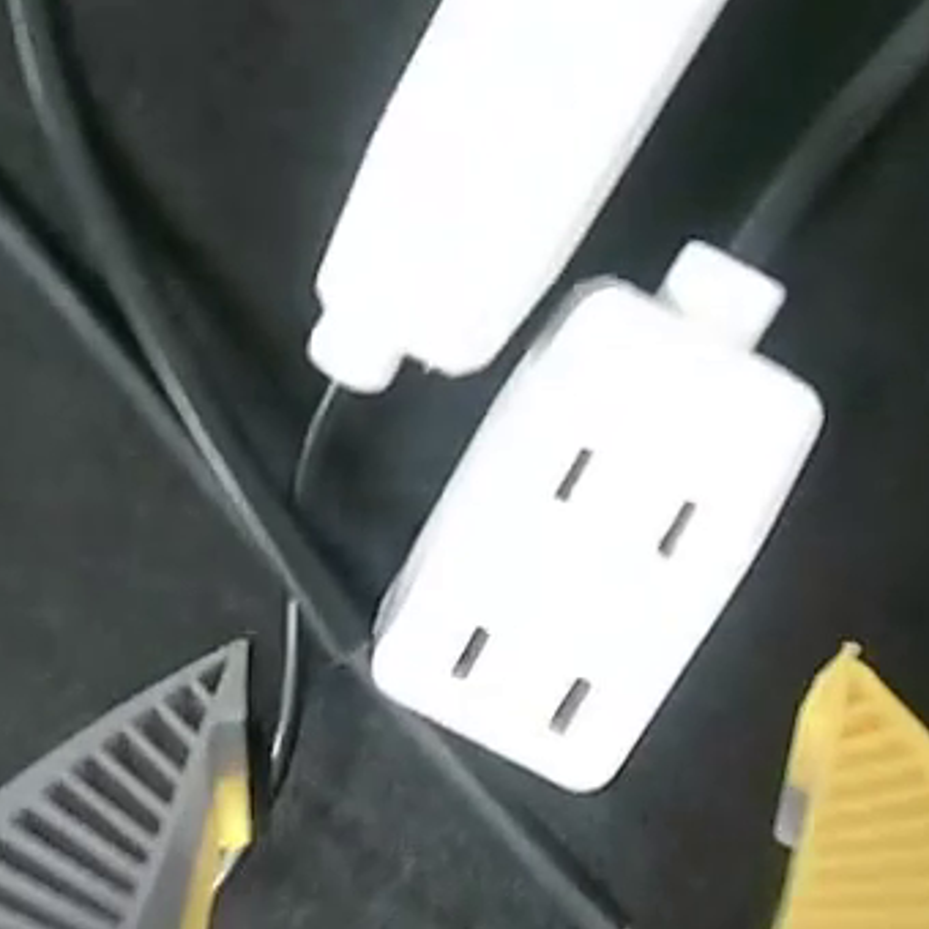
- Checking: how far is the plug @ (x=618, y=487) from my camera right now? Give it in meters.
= 0.126
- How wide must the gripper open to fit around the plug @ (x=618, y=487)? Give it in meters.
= 0.030
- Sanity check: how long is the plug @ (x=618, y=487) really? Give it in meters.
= 0.057
